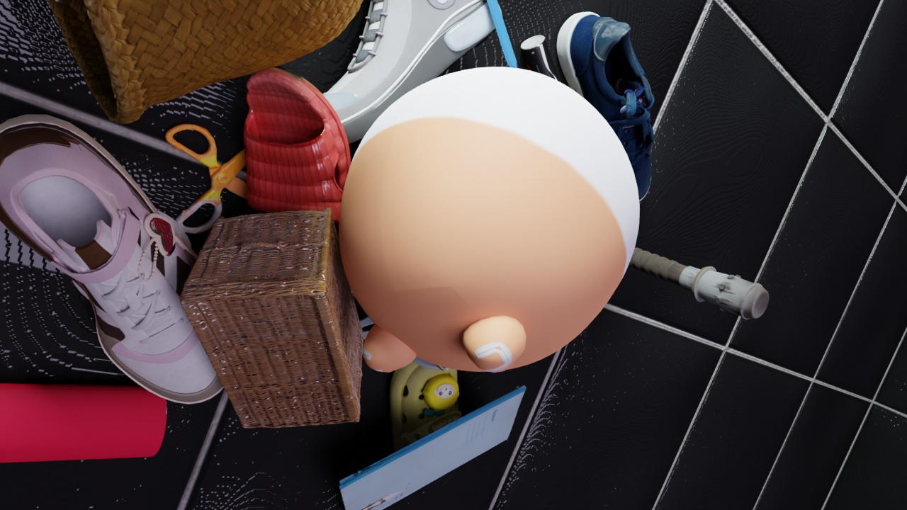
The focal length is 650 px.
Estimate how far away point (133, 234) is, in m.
0.58
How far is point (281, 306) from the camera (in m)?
0.54
